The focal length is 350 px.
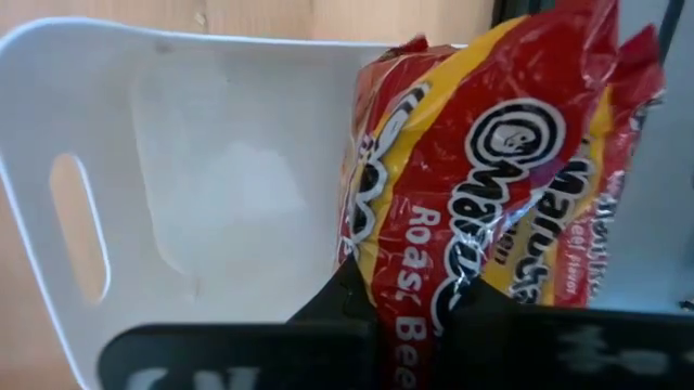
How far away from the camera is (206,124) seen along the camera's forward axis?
17.3cm

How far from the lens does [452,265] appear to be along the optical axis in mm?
66

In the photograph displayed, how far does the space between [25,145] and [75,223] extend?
4.2 centimetres

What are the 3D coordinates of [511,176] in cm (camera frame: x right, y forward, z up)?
(3.0, 6.5, 0.4)

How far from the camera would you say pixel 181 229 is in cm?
18.9

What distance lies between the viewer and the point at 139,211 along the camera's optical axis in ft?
0.593

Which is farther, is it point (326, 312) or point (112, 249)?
point (112, 249)

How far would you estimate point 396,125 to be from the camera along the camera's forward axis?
6.9 cm

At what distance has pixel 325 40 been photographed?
0.175 metres

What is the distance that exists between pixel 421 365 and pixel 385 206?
32mm

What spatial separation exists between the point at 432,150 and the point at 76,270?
0.663 feet

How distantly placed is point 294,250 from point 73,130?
122 millimetres

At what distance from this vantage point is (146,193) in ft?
0.585

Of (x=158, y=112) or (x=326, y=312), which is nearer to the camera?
(x=326, y=312)

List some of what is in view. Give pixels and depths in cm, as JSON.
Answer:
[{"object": "red Maruchan packet", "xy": [488, 163], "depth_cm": 6.5}]

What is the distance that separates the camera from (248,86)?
0.565 ft

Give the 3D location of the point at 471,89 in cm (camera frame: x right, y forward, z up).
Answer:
(2.2, 6.2, 1.9)

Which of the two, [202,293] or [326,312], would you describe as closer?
[326,312]
